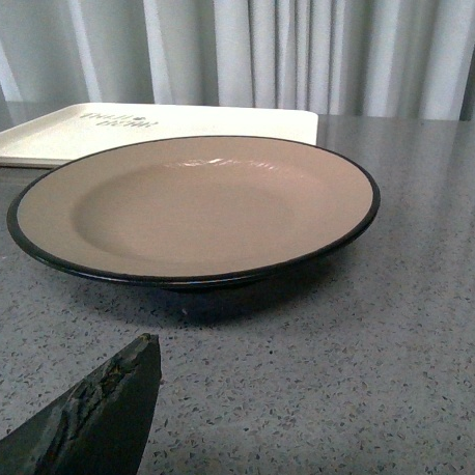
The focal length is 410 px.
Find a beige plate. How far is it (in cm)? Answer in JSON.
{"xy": [197, 202], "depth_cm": 31.0}
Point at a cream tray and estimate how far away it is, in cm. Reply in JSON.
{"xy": [109, 129], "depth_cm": 58.2}
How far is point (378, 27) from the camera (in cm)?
62.9
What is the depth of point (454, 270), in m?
0.275
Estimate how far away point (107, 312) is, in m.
0.229
